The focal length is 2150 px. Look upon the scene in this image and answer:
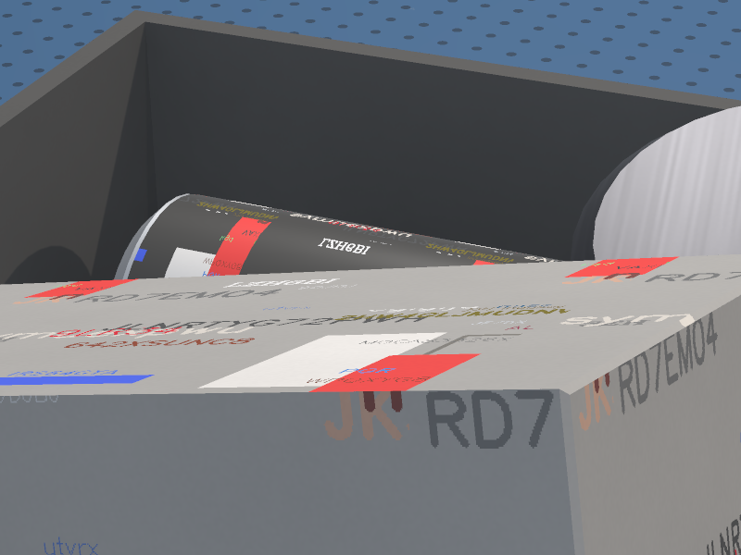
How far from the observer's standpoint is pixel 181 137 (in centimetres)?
49.5

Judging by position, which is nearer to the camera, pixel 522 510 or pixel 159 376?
pixel 522 510

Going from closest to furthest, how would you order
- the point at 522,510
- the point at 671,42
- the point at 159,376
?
the point at 522,510 → the point at 159,376 → the point at 671,42

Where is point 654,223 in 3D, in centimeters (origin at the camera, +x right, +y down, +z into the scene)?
(4.9, -0.9, 36.9)

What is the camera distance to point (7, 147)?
439 mm

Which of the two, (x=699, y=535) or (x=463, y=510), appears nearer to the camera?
(x=463, y=510)

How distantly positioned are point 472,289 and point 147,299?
0.06m

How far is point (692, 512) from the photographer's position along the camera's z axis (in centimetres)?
25.7

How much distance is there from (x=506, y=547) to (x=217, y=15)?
1.583 ft

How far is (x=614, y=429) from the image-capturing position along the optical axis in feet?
0.77

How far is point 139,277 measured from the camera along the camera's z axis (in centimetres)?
43.3

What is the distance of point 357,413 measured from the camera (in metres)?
0.23

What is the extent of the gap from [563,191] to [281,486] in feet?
0.76

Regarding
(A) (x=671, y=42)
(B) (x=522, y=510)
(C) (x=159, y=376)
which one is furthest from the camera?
(A) (x=671, y=42)

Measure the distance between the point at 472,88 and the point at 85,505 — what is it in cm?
22.5

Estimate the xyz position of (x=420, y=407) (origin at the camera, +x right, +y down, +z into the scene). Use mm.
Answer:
(5, 14, 230)

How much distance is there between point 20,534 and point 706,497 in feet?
0.27

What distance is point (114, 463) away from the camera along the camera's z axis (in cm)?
24.9

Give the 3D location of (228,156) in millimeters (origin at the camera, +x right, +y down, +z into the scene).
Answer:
(-33, -28, 493)

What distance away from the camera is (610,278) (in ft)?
0.98

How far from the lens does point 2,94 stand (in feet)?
2.10

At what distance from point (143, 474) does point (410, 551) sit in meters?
0.03

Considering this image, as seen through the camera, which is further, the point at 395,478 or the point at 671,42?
the point at 671,42
